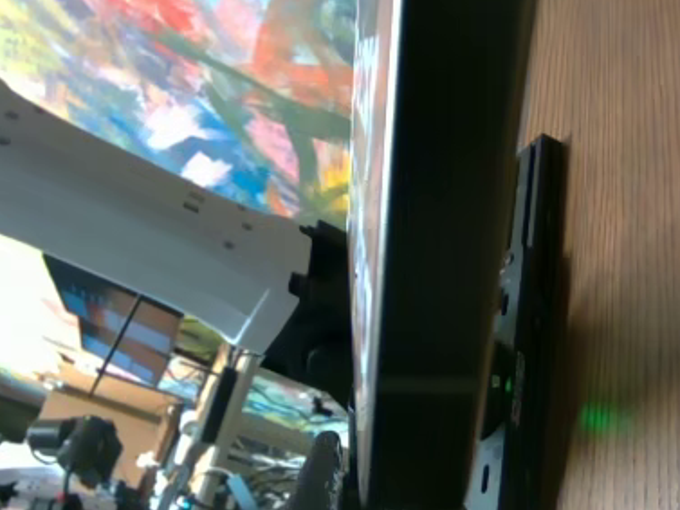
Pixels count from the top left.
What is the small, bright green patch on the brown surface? A glow of green light
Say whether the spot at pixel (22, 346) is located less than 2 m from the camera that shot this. no
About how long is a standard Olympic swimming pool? 50 metres
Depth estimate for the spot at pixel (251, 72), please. around 1.012 m
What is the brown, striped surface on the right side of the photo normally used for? Working on or setting things down
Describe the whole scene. The view is tilted and a bit blurry, with a wide dark band running down the middle and a brown wood-grain surface on the right. On the left is a pale, curved robot-like part in front of a brightly coloured, paint-like pattern. Below it is a cluttered area with cables, poles and assorted equipment.
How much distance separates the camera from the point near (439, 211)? around 0.047 m
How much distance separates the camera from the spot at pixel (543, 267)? around 0.388 m
